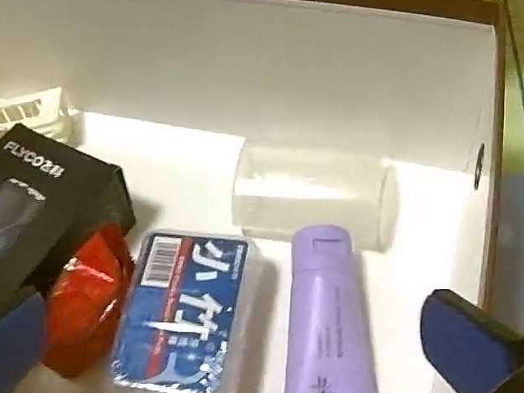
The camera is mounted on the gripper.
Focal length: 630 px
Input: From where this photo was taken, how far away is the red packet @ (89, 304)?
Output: The depth is 26.5 centimetres.
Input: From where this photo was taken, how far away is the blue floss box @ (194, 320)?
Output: The depth is 26.1 centimetres.
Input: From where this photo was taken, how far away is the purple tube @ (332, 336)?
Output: The depth is 25.9 centimetres.
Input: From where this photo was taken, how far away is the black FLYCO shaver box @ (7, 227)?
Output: The depth is 28.8 centimetres.
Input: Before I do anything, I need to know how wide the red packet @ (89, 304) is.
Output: Approximately 3.3 centimetres.
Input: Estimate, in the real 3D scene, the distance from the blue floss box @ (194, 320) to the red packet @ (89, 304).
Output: That's roughly 4.7 centimetres.
